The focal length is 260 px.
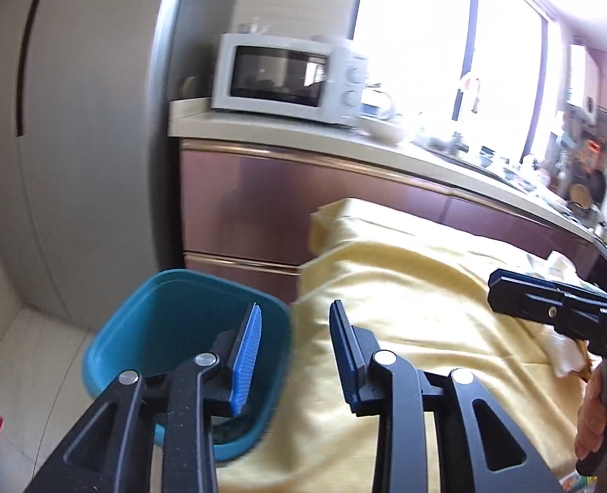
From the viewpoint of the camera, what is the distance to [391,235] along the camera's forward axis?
1.183 feet

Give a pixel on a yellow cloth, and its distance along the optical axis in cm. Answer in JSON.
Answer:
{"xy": [411, 308], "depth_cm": 24.2}

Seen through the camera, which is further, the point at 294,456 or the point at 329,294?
the point at 329,294

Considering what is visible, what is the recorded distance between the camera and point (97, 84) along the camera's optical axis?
1.138 feet

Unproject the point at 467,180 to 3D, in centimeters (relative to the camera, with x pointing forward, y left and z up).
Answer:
(62.4, -46.6, 18.5)

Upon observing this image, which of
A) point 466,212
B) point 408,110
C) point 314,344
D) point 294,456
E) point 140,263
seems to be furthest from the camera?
point 408,110

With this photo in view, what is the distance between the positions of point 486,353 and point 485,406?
20.4cm

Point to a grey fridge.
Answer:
(78, 137)

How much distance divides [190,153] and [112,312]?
60.6cm

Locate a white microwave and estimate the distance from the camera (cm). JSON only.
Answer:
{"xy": [287, 80], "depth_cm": 64.6}

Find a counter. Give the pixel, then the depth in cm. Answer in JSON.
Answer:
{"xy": [291, 133], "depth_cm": 54.6}

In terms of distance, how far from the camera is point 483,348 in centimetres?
20.4

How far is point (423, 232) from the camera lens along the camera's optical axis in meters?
0.404

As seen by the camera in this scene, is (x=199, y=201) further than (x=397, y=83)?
No

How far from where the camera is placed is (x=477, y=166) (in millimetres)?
1111

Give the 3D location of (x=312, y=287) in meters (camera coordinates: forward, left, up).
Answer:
(0.279, -0.010, -0.043)

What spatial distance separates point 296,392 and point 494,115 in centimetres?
178.0

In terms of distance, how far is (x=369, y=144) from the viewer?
59.1 centimetres

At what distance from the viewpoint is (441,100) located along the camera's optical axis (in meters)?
1.092

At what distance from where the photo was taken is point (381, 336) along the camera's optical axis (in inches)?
7.99

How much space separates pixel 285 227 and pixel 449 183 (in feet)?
1.543

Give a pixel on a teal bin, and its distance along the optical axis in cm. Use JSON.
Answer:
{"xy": [155, 330], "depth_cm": 28.7}
